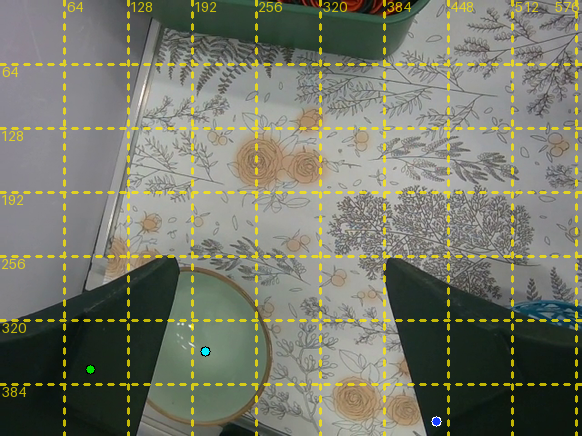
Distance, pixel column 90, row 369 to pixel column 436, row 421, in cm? 9.5
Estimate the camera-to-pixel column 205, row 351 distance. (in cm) 29.7
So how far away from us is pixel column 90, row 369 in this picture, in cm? 8.4
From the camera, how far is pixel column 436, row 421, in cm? 10.1
